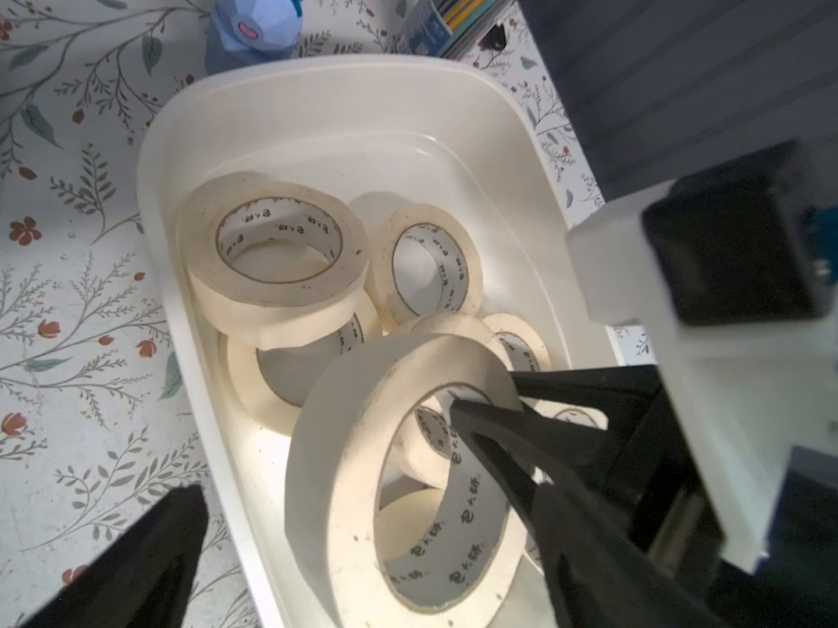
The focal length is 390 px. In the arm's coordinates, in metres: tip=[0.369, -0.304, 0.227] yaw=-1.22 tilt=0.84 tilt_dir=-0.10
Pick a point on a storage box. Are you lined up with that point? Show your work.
Storage box: pixel (352, 117)
Going straight down, the gripper lands at: (294, 467)
Gap right in the image ≈ 0.072 m
Gap up in the image ≈ 0.241 m
Image right, in the arm's axes = (cos(yaw), sin(yaw)) = (cos(-1.22), sin(-1.22)) = (0.344, -0.939)
Image up, in the arm's axes = (-sin(yaw), cos(yaw)) = (0.939, 0.344)
Move = gap right × image right + gap up × image up = 0.072 × (0.344, -0.939) + 0.241 × (0.939, 0.344) = (0.251, 0.015) m
Target = tip + move = (0.369, -0.304) + (0.251, 0.015) = (0.620, -0.289) m
Length of the move = √(0.251² + 0.015²) = 0.251 m
Lined up (within 0.02 m)? 0.251 ≥ 0.02, so no
